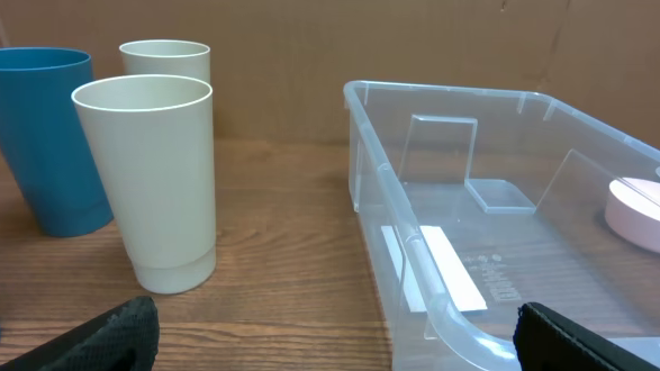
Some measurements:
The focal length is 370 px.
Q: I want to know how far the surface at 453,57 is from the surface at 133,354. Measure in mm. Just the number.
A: 576
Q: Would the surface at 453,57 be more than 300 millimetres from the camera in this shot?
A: Yes.
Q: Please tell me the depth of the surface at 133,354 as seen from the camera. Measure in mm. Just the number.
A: 85
